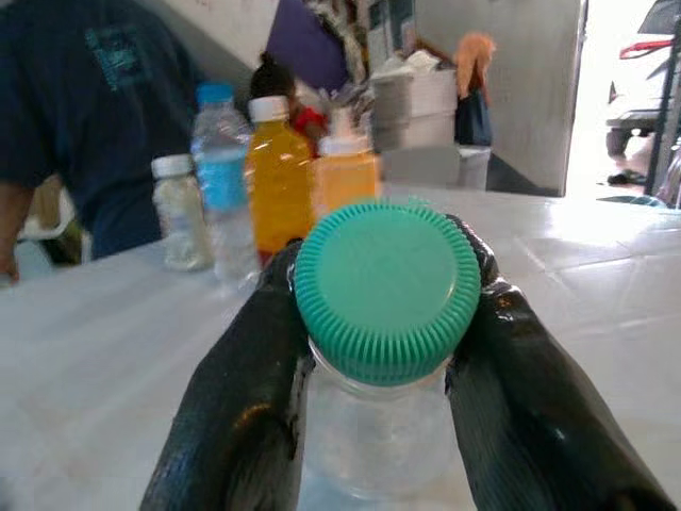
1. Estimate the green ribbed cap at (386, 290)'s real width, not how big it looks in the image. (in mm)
31 millimeters or so.
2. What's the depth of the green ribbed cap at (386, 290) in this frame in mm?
The green ribbed cap at (386, 290) sits about 71 millimeters away.
